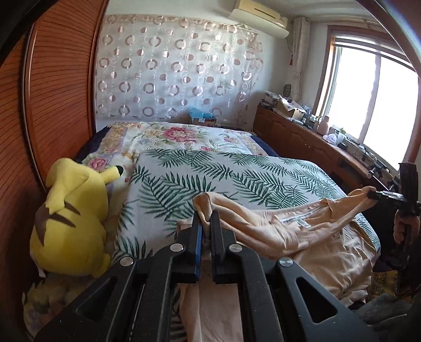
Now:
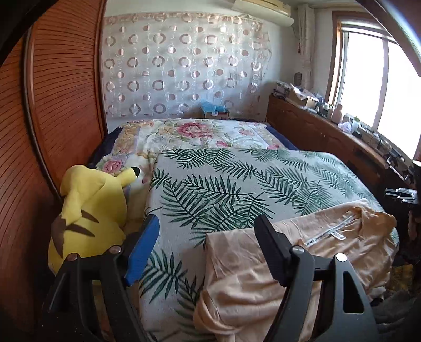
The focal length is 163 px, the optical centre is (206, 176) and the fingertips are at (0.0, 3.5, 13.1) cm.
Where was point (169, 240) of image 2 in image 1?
[143, 229]
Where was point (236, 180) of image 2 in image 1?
[212, 179]
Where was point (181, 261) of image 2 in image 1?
[152, 249]
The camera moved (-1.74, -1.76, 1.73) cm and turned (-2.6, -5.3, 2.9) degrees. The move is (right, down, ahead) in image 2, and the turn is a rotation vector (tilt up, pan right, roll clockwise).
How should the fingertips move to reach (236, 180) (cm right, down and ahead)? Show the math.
Match in image 1: (212, 179)
Lens distortion: small
Corrected for the turn = (212, 179) rotated by (2.6, 5.3, -2.9) degrees = (227, 171)
Parallax in x = 227 − 236 = -9 px, too small to triangulate
Estimated depth ≈ 33.8 cm
Right of the camera ≈ 6.4 cm
Down from the camera ≈ 0.7 cm
From the fingertips = (right, down, depth) − fingertips = (6.4, 0.7, 33.8) − (0.0, 3.5, 13.1) = (6.4, -2.8, 20.7) cm
Would the fingertips close on that exact spot? no
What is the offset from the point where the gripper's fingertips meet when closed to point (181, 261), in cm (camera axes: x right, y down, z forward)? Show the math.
Match in image 1: (152, 249)
Lens distortion: large, but it has little effect on this depth
Corrected for the turn = (152, 249) rotated by (2.6, 5.3, -2.9) degrees = (173, 241)
Parallax in y = 241 − 261 = -20 px
Pixels from centre = 241 − 176 = 65 px
Depth = (focal length × move down − pixels from centre × move ahead) ÷ parallax = (163 × (-1.76) − 65 × 1.73) ÷ (-20) = (-286.88 − 112.45) ÷ (-20) = -399.33 ÷ (-20) = 20.0 cm
Right of the camera ≈ -3.3 cm
Down from the camera ≈ 11.7 cm
From the fingertips = (right, down, depth) − fingertips = (-3.3, 11.7, 20.0) − (0.0, 3.5, 13.1) = (-3.3, 8.2, 6.9) cm
Would the fingertips close on that exact spot? no
